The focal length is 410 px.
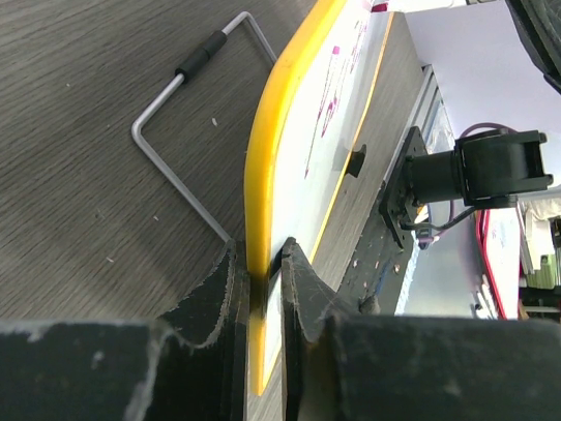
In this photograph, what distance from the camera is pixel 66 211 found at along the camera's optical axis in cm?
18.1

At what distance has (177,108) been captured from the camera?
0.240 meters

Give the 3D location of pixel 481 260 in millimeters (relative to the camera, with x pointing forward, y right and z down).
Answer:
(864, 425, 105)

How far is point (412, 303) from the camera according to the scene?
51.2 cm

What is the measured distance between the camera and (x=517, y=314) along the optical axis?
0.987m

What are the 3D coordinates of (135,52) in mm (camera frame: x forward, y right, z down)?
(220, -80, -88)

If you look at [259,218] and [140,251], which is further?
[140,251]

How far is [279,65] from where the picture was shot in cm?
8.2

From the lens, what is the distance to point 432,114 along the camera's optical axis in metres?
0.692

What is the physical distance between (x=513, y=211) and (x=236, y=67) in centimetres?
110.9

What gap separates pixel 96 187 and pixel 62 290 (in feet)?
0.164

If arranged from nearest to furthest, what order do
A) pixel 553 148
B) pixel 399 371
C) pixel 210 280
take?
pixel 399 371
pixel 210 280
pixel 553 148

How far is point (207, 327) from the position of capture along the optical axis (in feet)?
0.252

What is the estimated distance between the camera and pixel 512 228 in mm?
1108

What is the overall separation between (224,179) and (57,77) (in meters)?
0.113

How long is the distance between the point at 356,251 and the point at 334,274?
0.050 m

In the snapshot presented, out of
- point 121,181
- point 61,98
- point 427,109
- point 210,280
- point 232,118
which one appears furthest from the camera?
point 427,109

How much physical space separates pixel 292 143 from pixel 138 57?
0.165 m

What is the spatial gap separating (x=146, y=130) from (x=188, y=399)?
19.4cm

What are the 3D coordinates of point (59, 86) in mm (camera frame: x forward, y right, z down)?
(184, -103, -58)

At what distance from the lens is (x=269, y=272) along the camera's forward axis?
0.384ft

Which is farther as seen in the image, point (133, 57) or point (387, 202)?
point (387, 202)

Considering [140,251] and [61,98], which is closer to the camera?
[61,98]
